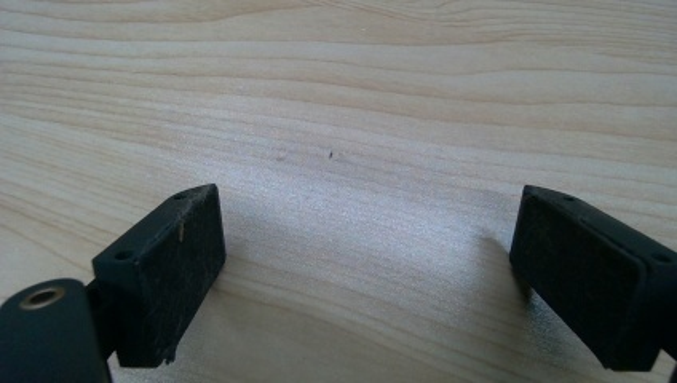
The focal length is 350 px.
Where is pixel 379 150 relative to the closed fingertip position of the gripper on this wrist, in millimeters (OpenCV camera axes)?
(5, -20, 3)

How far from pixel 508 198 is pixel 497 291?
1.16 inches

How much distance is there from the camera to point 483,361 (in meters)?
0.087

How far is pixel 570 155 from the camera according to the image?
0.376 feet

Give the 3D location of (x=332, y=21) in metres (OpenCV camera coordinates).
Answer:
(-0.002, -0.071, 0.145)

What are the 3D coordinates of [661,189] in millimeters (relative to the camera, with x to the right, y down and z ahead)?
(102, -1, 109)

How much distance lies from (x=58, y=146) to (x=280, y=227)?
0.273 ft

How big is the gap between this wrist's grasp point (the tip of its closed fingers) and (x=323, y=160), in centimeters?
2.2

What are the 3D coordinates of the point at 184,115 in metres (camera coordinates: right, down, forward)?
(-0.054, -0.027, 0.122)

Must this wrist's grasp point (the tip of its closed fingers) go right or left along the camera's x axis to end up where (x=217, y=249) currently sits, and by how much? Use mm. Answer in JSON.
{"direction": "left", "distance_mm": 38}

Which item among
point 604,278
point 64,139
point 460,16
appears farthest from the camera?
point 460,16

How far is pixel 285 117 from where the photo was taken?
0.122 m

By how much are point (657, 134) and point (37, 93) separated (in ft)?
0.726

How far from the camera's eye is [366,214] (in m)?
0.105

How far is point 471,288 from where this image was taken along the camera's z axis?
0.312 feet

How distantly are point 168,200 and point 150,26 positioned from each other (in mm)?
107

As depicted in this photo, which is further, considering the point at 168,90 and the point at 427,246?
the point at 168,90

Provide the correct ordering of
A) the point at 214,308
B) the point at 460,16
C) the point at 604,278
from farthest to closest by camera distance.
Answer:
the point at 460,16
the point at 214,308
the point at 604,278

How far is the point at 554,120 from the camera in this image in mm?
121

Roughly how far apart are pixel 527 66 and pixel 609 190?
5.5 cm

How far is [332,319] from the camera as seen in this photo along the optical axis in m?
0.092

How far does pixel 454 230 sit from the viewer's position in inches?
4.04

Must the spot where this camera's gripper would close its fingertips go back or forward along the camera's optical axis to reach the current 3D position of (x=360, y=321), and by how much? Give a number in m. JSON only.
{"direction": "back", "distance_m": 0.021}

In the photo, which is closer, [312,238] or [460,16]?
[312,238]

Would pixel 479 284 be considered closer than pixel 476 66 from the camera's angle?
Yes

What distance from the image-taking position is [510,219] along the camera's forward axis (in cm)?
10.4

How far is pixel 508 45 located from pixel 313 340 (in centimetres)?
13.1
